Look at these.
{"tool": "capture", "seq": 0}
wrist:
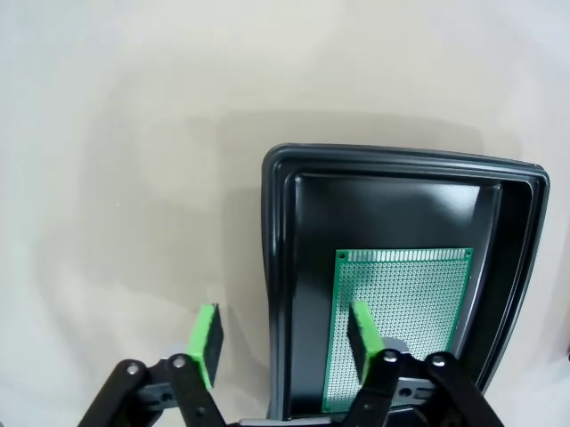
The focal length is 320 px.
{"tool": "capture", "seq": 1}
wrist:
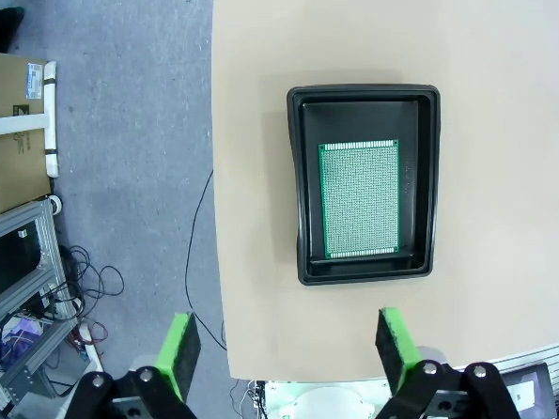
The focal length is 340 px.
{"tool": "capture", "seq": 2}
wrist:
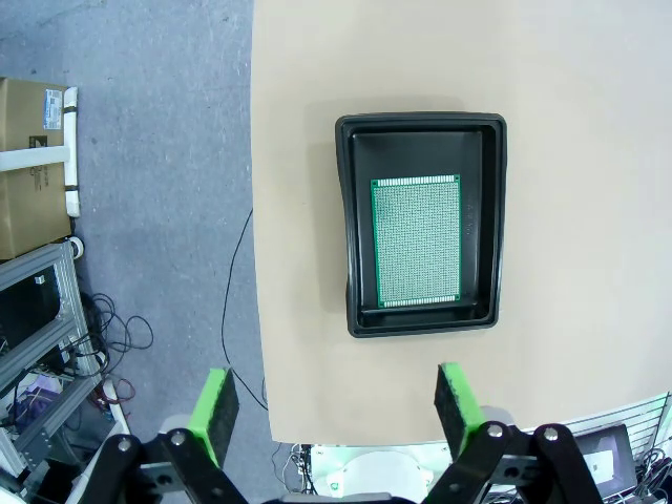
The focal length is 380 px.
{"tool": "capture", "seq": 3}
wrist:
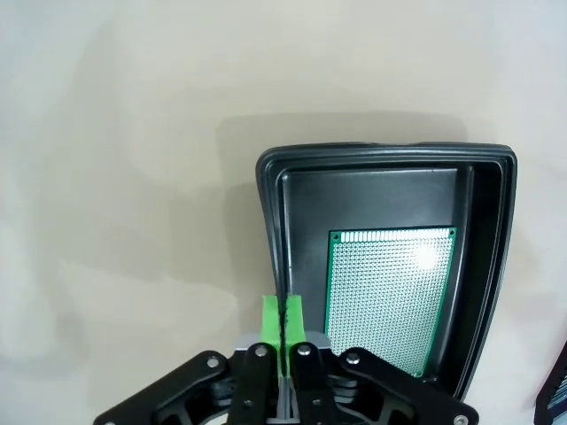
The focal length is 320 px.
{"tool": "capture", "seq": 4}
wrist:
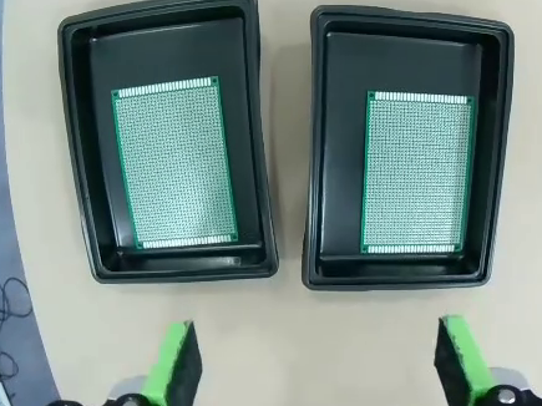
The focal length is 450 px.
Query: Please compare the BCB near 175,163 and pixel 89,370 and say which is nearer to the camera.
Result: the BCB near 175,163
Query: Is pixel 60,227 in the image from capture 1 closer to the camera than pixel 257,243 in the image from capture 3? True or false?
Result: false
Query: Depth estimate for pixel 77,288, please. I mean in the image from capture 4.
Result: 0.35m
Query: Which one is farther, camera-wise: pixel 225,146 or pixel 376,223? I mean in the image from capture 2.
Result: pixel 225,146
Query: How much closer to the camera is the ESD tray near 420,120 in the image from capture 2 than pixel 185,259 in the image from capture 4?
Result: 0.05m
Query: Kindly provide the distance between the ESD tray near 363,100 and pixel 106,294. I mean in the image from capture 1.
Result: 1.50m
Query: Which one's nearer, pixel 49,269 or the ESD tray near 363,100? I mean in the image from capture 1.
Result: the ESD tray near 363,100
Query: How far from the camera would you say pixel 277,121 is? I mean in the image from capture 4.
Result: 0.31m
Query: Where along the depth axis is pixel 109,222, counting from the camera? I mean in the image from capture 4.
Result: 0.33m
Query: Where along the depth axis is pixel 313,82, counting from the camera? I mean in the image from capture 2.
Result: 0.30m
